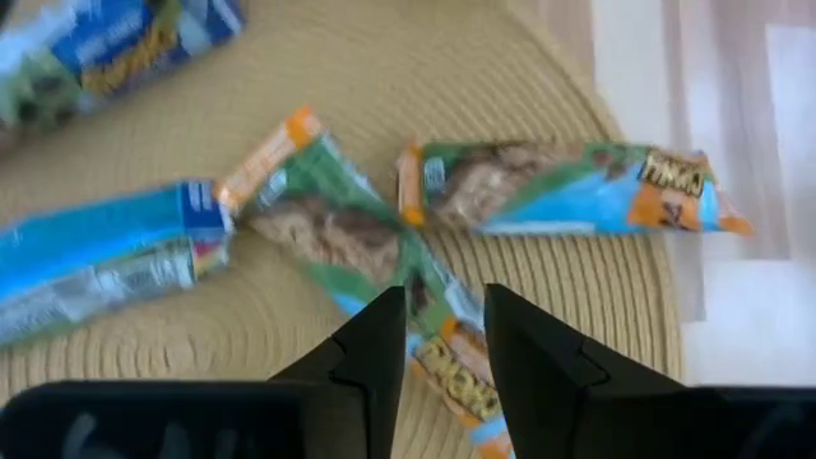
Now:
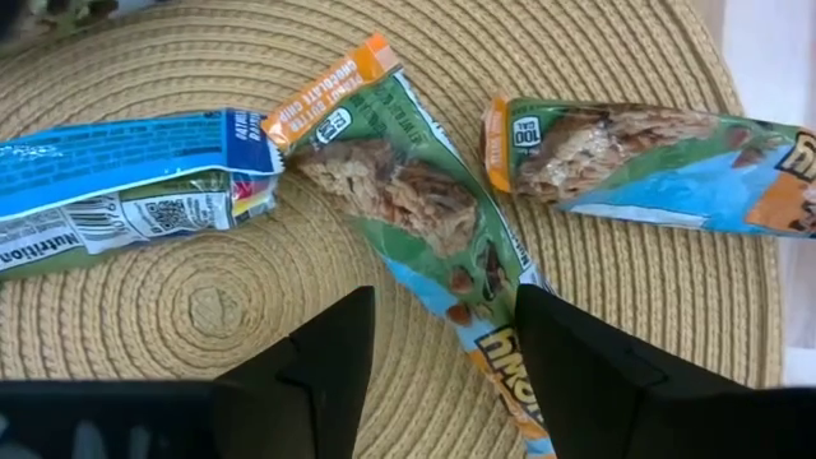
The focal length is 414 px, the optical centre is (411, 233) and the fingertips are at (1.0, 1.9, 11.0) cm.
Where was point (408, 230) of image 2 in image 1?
[346, 266]
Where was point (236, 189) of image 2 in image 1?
[195, 249]
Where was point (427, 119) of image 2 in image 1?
[350, 172]
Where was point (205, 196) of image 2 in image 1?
[169, 259]
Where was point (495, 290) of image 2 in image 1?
[421, 307]
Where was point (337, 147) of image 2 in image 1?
[278, 204]
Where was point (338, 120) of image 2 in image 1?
[276, 181]
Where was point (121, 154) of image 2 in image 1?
[92, 232]
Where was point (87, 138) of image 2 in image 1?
[63, 220]
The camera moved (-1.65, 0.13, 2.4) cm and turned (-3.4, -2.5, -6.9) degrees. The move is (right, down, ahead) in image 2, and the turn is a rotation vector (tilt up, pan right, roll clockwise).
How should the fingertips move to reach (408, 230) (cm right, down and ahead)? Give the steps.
Match in image 1: (346, 266)
Lens distortion: small
Corrected for the turn = (346, 266) rotated by (3.4, 2.5, 6.9) degrees = (363, 234)
Shift in x = 363 - 408 = -45 px
Pixels from centre = 363 - 411 = -48 px
Depth = (focal length * move right - pixels from centre * move ahead) / shift = (414 * (-1.65) - (-48) * 2.4) / (-45) = (-683.1 - (-115.2)) / (-45) = -567.9 / (-45) = 12.6 cm
Right of the camera = (x - centre x) * depth / focal length = (408 - 411) * 12.6 / 414 = -0.1 cm
Down from the camera = (y - centre y) * depth / focal length = (230 - 233) * 12.6 / 414 = -0.1 cm
From the fingertips = (right, down, depth) - fingertips = (-0.1, -0.1, 12.6) - (1.0, 1.9, 11.0) = (-1.1, -2.0, 1.6) cm
Between the fingers? no
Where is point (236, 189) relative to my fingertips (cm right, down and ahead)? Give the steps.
Match in image 1: (195, 249)
Lens distortion: small
Corrected for the turn = (195, 249) rotated by (3.4, 2.5, 6.9) degrees = (218, 200)
Shift in x = 218 - 236 = -18 px
Pixels from centre = 218 - 411 = -193 px
Depth = (focal length * move right - pixels from centre * move ahead) / shift = (414 * (-1.65) - (-193) * 2.4) / (-18) = (-683.1 - (-463.2)) / (-18) = -219.9 / (-18) = 12.2 cm
Right of the camera = (x - centre x) * depth / focal length = (236 - 411) * 12.2 / 414 = -5.2 cm
Down from the camera = (y - centre y) * depth / focal length = (189 - 233) * 12.2 / 414 = -1.3 cm
From the fingertips = (right, down, depth) - fingertips = (-5.2, -1.3, 12.2) - (1.0, 1.9, 11.0) = (-6.2, -3.2, 1.2) cm
Between the fingers? no
